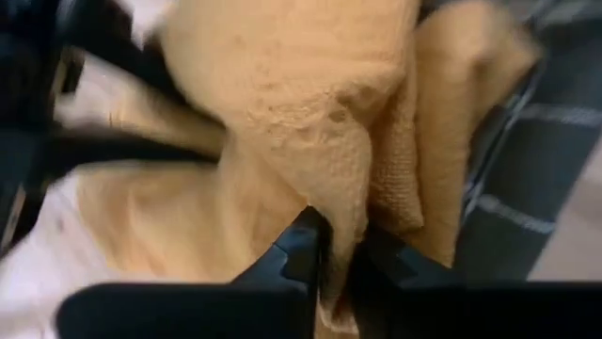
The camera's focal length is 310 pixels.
Please tell me the depth of the spot at pixel column 24, row 311 as seen from the camera.
The range from the camera to the spot at pixel column 24, row 311 is 367 millimeters.

ok so the spot at pixel column 350, row 104 and the spot at pixel column 231, row 185, which one is further away from the camera in this shot
In this photo, of the spot at pixel column 350, row 104 and the spot at pixel column 231, row 185, the more distant one is the spot at pixel column 231, row 185.

Which of the spot at pixel column 232, row 104 or the spot at pixel column 487, row 181 is the shorter distance from the camera?
Of the spot at pixel column 487, row 181 and the spot at pixel column 232, row 104, the one nearer the lens is the spot at pixel column 232, row 104.

Give me the range from the camera to the spot at pixel column 260, row 240.
The spot at pixel column 260, row 240 lies at roughly 131 millimeters from the camera.

So is the spot at pixel column 496, row 255 further from the camera than 320 millimeters, would you say?
no

